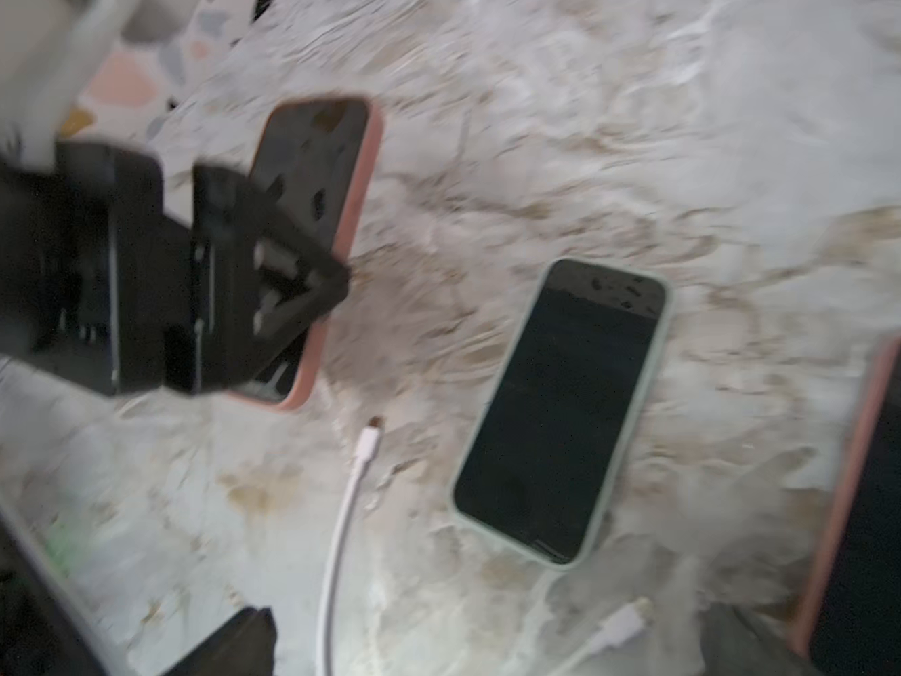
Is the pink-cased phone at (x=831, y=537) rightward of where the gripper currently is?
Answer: Yes
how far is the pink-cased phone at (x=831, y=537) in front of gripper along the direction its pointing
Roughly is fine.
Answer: 7 cm
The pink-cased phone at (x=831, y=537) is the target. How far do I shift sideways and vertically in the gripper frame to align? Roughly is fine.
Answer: 13 cm right, 5 cm down
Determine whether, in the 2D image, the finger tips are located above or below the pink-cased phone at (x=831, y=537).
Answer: Below
